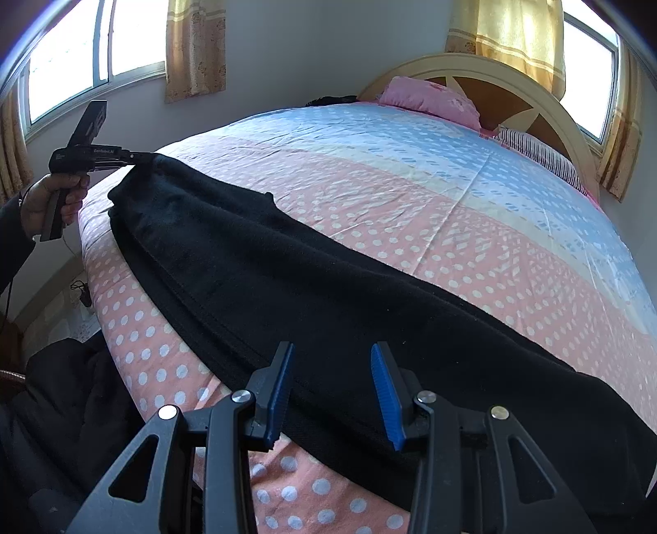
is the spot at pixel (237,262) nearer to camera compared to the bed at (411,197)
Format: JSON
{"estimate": true}

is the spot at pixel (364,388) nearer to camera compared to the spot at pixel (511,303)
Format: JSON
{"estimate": true}

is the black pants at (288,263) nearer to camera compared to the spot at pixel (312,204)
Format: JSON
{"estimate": true}

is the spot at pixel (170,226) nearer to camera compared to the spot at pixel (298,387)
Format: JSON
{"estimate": false}

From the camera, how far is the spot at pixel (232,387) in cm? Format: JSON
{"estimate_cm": 14.6}

